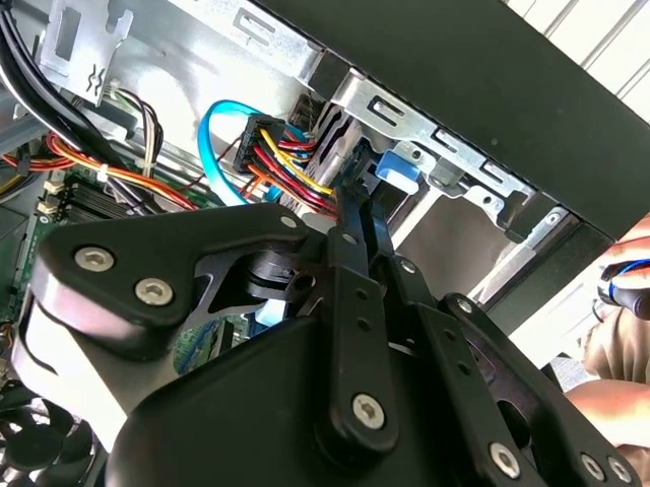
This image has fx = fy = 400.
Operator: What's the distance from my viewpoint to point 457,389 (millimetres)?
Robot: The camera is 77 millimetres from point 457,389.
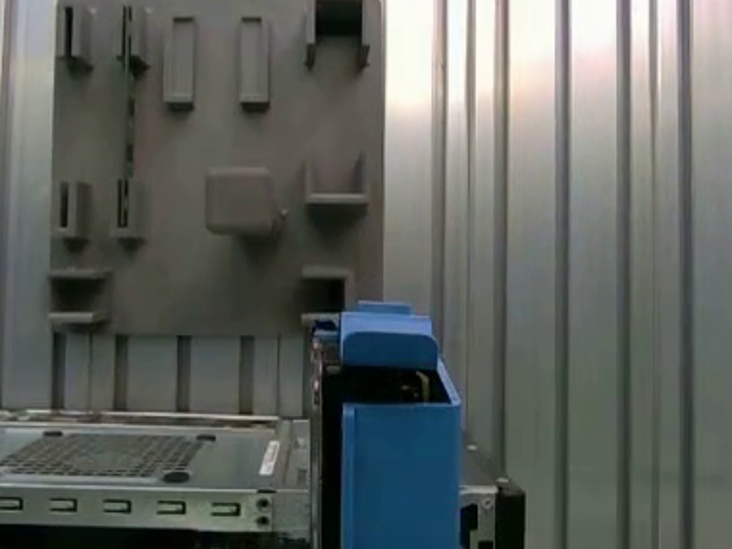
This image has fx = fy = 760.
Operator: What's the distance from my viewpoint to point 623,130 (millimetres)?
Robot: The camera is 499 millimetres from point 623,130.
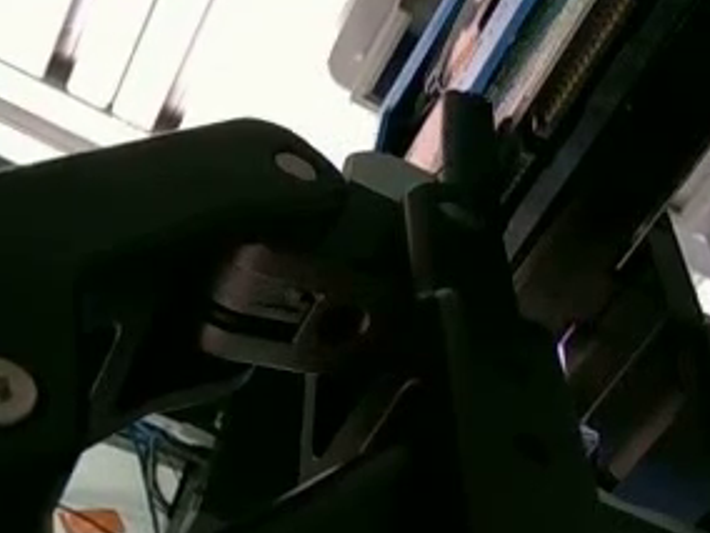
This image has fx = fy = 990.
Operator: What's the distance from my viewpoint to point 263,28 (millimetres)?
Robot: The camera is 339 millimetres from point 263,28.
